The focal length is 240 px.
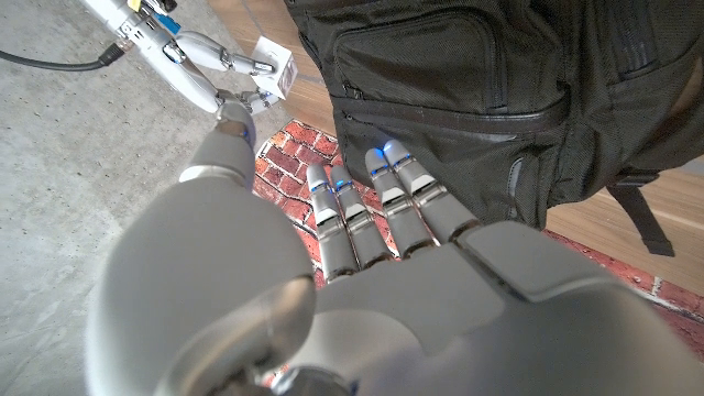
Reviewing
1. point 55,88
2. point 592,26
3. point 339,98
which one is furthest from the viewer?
point 55,88

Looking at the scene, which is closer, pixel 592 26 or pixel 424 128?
pixel 592 26

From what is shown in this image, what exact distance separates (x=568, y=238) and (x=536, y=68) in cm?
49.2

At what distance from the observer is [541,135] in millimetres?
214

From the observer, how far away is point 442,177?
314 millimetres

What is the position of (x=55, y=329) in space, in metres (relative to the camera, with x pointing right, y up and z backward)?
(-0.942, -0.373, -0.792)

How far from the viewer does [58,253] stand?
0.73 metres

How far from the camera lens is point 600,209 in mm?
404

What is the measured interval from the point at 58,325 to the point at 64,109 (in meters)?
0.64

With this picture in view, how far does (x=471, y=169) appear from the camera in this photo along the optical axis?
0.941 ft

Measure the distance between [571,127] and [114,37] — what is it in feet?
3.19

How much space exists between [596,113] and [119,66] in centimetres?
99.7

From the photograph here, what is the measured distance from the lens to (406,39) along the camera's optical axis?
8.61 inches

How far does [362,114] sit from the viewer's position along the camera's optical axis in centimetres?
34.1

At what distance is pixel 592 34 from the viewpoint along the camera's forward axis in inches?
6.48

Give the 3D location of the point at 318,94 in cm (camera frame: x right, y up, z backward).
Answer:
(-8.4, 30.2, -72.9)

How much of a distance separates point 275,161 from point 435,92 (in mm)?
886

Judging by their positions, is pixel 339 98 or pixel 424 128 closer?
pixel 424 128

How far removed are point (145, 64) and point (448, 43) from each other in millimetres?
878

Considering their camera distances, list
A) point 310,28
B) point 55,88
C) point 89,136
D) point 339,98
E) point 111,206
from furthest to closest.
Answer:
point 111,206, point 89,136, point 55,88, point 339,98, point 310,28

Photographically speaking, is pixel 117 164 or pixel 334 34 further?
pixel 117 164

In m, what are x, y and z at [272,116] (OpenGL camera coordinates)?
(-0.309, 0.337, -1.017)

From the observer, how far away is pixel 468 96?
0.22 m
